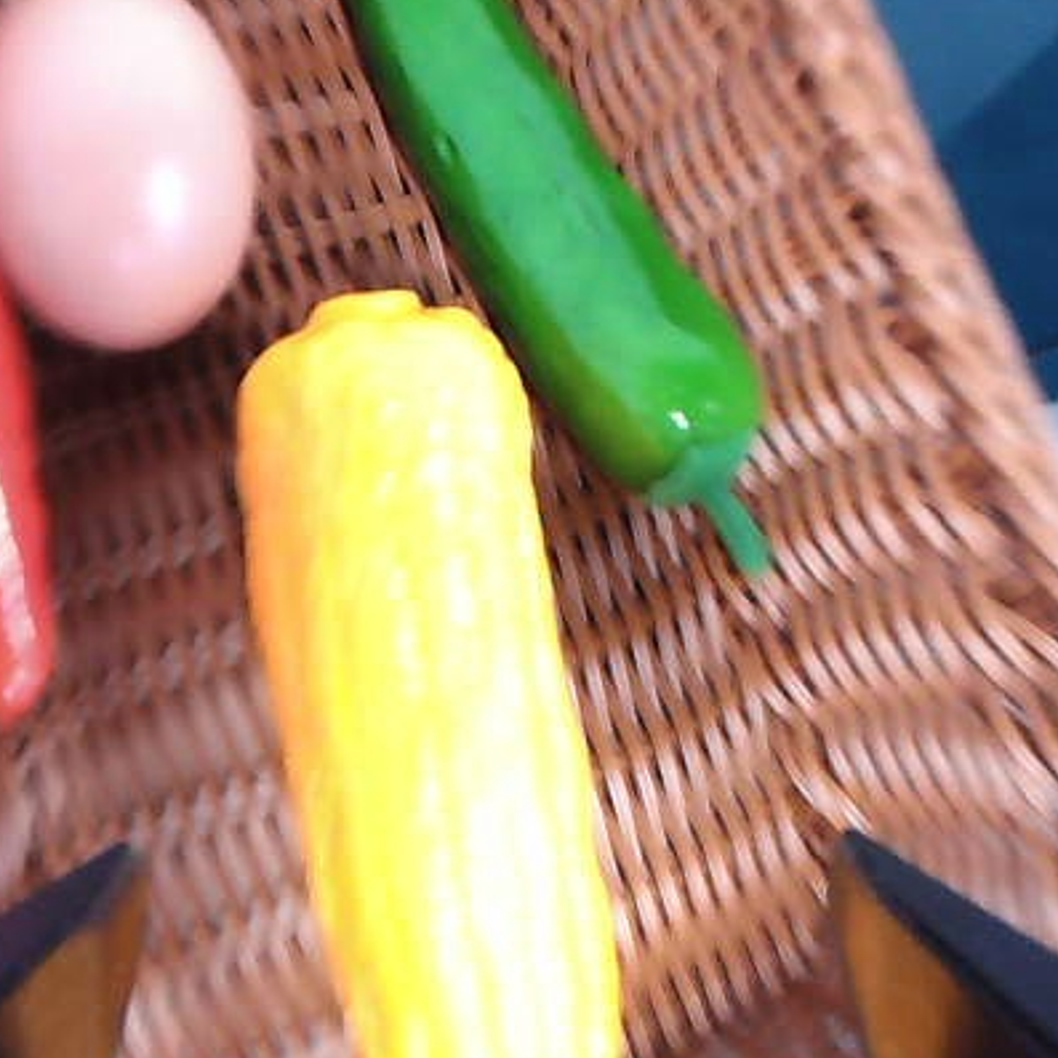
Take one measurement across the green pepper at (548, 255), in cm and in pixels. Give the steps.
Real size ≈ 3.0 cm
Edges: (485, 299), (636, 195)
Size in the image = √((636 − 485)² + (299 − 195)²) = 183 px
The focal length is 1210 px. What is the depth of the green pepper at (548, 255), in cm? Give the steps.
Depth = focal length × real size / size in the image = 1210 × 3.0 / 183 = 19.8 cm
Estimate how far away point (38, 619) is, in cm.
18.7
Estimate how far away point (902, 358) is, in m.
0.19
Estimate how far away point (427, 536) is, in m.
0.17
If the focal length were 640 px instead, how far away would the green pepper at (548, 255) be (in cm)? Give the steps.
Depth = focal length × real size / size in the image = 640 × 3.0 / 183 = 10.5 cm
